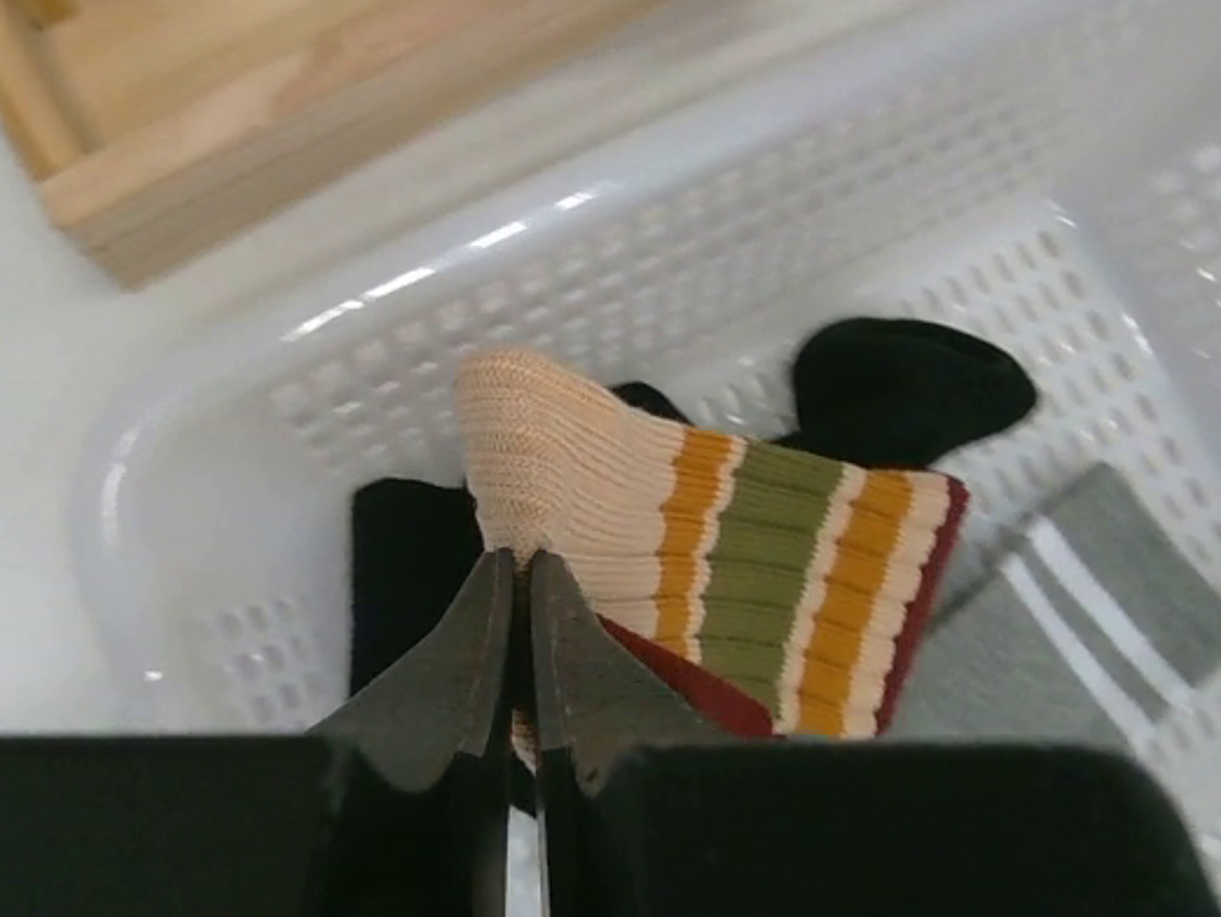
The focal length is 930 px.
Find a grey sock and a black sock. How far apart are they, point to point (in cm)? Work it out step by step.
Grey sock: at (1098, 628), depth ≈ 27.9 cm
Black sock: at (890, 394), depth ≈ 28.1 cm
Gap across the image ≈ 9.7 cm
Depth gap = 28.1 - 27.9 = 0.2 cm
Total distance = √(gap across the image² + depth gap²) = √(9.7² + 0.2²) = 9.7 cm
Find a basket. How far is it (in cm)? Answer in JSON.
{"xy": [1030, 162], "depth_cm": 28.3}
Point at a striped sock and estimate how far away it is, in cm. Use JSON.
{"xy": [780, 569], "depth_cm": 22.5}
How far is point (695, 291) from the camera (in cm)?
26.1
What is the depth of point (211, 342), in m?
0.198
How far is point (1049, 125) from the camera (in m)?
0.266
